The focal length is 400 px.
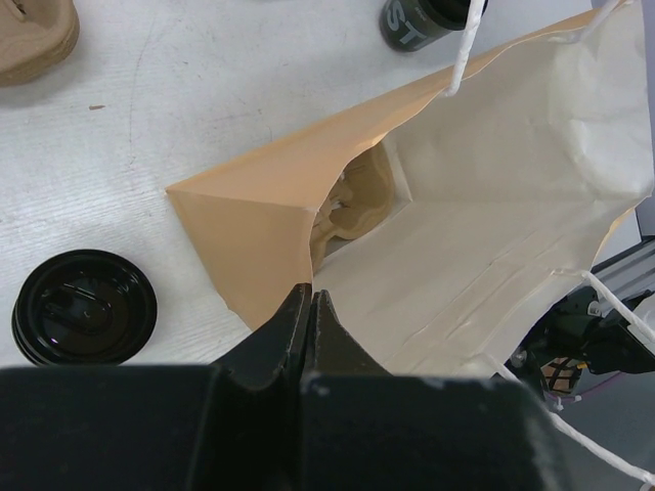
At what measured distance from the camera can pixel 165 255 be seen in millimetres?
372

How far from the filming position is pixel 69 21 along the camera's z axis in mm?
291

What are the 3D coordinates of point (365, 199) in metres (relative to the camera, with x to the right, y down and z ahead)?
(0.041, -0.050, 0.405)

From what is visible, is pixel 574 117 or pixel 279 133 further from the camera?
pixel 279 133

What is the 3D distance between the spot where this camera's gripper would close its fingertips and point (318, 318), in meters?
0.041

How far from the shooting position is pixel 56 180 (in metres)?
0.338

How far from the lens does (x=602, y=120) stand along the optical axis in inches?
9.27

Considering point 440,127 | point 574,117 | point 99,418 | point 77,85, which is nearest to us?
point 99,418

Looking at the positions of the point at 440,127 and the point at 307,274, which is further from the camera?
the point at 440,127

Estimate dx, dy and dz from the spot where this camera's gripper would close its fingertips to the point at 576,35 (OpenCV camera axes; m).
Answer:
(0.142, -0.134, 0.067)

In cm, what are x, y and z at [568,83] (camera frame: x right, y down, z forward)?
(14.4, -9.9, 23.5)

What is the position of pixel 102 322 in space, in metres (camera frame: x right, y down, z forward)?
(-0.168, 0.055, 0.301)

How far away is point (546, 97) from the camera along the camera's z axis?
9.70 inches

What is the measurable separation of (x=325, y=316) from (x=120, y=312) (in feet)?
0.841

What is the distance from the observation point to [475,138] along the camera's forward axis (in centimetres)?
30.5

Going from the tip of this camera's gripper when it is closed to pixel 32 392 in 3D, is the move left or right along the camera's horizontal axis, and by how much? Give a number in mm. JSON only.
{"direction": "left", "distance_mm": 19}

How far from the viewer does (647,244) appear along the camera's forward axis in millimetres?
665

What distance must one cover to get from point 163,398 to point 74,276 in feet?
1.023

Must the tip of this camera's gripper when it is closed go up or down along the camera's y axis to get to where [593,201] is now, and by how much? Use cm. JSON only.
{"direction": "up", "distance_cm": 4.9}

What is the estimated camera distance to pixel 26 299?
0.261 m

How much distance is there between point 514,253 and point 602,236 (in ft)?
0.179

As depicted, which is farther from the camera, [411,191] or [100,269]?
[411,191]

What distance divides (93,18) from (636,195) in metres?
0.440

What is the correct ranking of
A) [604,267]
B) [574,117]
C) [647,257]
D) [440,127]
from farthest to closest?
[647,257]
[604,267]
[440,127]
[574,117]

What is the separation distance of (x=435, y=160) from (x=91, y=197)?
30.2cm

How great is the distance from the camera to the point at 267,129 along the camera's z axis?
1.348 feet

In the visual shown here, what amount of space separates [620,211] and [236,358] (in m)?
0.256
